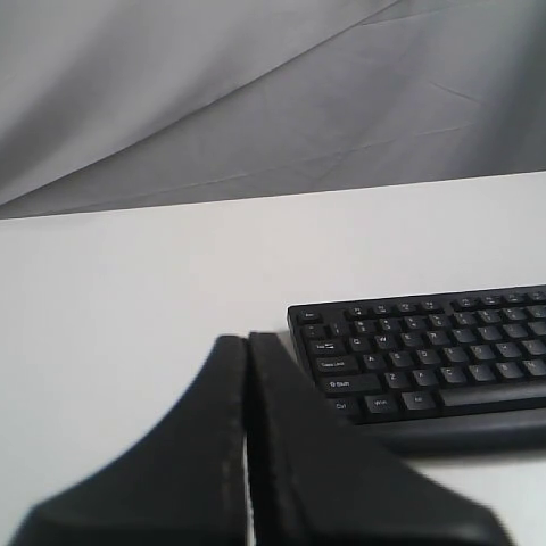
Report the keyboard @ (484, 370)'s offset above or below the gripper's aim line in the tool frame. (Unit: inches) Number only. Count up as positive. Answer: -5.0
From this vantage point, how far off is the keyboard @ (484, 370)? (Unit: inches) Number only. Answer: 14.0
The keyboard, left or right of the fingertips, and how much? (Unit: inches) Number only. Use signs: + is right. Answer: 5.9
